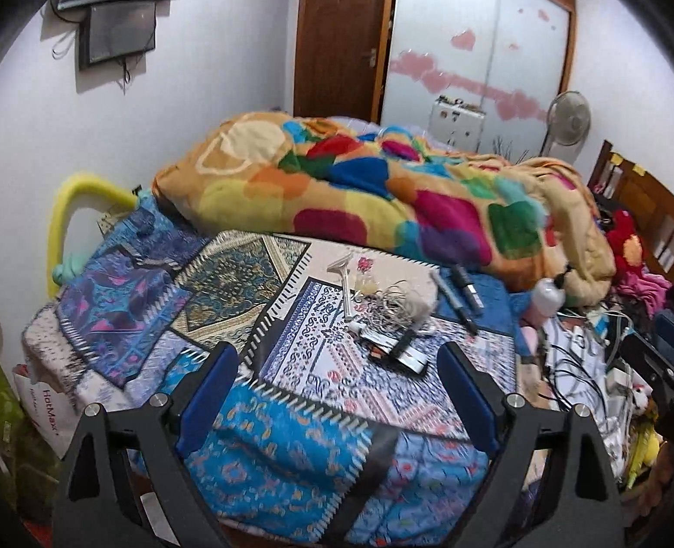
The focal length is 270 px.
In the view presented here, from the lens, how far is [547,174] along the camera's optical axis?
0.546m

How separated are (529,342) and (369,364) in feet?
1.139

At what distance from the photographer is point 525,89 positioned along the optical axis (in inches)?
51.74

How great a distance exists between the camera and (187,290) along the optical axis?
370mm

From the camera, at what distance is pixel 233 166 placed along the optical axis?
1.839 feet

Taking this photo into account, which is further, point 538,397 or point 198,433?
point 538,397

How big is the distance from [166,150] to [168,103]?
0.272 m

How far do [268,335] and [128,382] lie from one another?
0.205 metres

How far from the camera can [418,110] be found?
170.4 centimetres

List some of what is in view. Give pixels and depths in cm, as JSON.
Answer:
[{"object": "patterned blue bedspread", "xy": [276, 453], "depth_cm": 22.6}]

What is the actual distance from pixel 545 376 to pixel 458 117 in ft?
5.336

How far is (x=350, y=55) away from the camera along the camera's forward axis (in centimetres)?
193.9

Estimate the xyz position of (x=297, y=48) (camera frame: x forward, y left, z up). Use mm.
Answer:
(1952, 405, 2282)

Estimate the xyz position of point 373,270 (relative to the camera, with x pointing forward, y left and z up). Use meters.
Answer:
(0.417, -0.057, 0.006)

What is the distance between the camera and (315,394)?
0.273 meters

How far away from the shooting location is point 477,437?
69mm

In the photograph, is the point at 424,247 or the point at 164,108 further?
the point at 164,108

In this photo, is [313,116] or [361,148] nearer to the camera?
[361,148]
